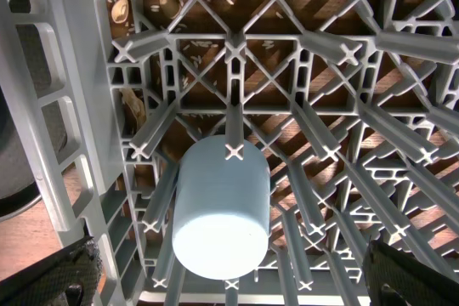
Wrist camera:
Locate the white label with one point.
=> I can't find the white label in this picture.
